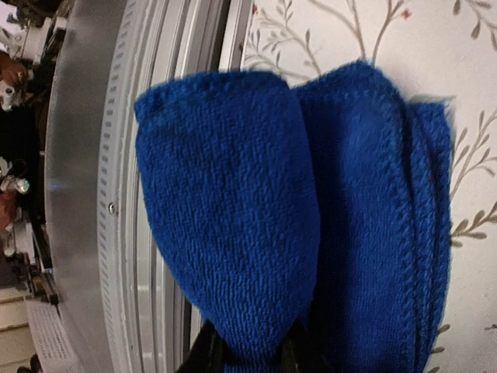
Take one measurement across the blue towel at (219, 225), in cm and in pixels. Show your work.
Real size ≈ 4.9 cm
Edges: (154, 237), (317, 208)
Apparent size = √((317 - 154)² + (237 - 208)²) = 166 px
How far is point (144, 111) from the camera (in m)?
0.073
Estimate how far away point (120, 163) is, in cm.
20.0
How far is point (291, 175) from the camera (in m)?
0.071
